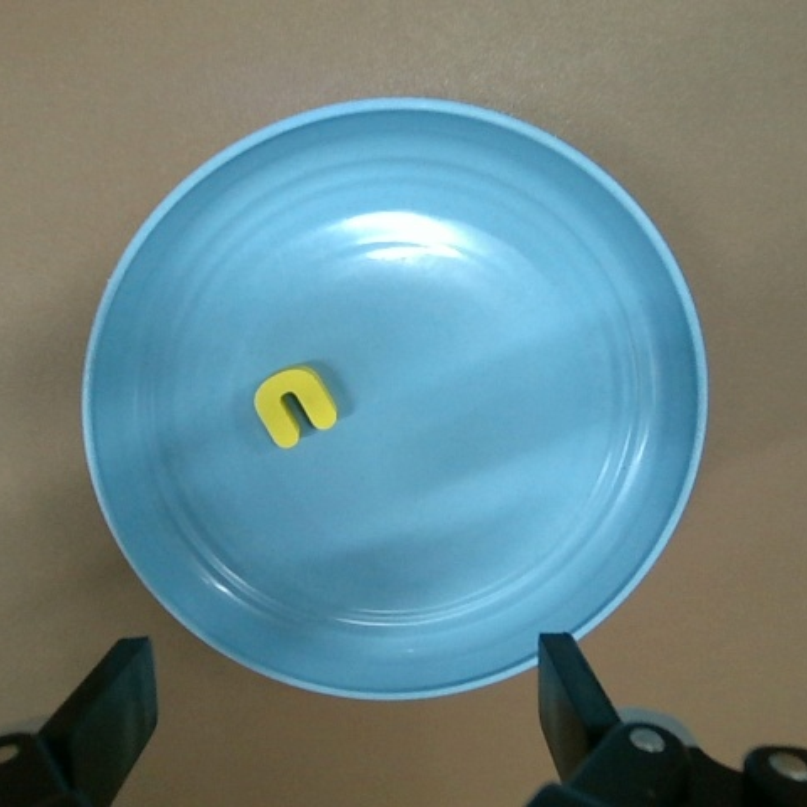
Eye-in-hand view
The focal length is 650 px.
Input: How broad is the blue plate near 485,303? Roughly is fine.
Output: Just about 19cm.
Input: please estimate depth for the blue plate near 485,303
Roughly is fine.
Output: The depth is 22cm.
